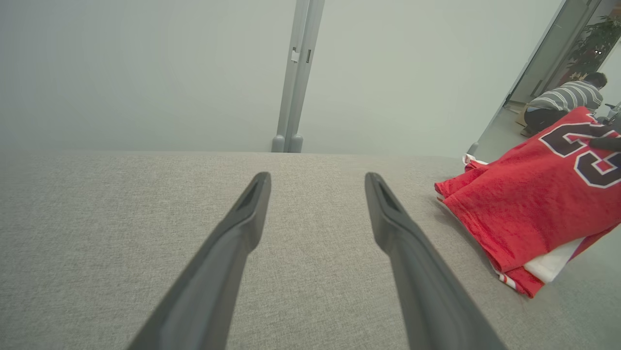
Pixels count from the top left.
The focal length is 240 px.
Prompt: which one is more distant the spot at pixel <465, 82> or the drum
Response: No drum visible.

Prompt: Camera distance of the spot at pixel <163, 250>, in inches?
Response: 8.4 inches.

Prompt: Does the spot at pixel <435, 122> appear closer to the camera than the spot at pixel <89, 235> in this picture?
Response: Nope.

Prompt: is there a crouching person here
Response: Yep.

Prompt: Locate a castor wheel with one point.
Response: Castor wheel not visible.

